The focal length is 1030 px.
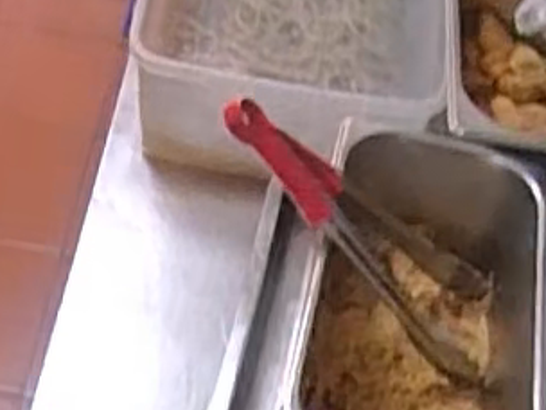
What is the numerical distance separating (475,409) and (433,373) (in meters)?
0.041

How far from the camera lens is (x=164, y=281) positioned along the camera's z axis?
37.60 inches

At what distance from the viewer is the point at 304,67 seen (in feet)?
3.478

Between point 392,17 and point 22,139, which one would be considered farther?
point 22,139

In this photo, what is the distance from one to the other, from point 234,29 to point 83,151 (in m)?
0.943

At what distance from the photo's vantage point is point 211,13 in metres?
1.073

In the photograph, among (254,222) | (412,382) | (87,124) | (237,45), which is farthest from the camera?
(87,124)

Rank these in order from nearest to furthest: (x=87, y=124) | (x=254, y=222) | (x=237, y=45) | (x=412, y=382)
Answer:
1. (x=412, y=382)
2. (x=254, y=222)
3. (x=237, y=45)
4. (x=87, y=124)

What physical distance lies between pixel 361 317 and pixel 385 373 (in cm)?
4.8

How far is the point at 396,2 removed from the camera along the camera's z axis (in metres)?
1.129

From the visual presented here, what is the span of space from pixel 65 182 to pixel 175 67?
1.106m

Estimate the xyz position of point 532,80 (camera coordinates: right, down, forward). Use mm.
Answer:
(259, -126, 1057)

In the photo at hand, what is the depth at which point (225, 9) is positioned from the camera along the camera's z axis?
1090 mm

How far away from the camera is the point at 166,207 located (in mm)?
1016

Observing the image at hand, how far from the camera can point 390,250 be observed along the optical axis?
87.7 centimetres

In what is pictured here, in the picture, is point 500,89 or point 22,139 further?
point 22,139

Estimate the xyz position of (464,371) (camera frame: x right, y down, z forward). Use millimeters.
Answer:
(148, 129, 825)

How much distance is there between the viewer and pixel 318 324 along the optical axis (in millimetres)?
844

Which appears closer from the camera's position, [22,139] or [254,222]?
[254,222]

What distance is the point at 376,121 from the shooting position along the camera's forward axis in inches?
35.41

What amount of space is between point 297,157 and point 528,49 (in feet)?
1.314

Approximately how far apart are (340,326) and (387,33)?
1.315 ft

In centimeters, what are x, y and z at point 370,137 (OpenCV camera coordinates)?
(8.1, -5.6, 86.4)
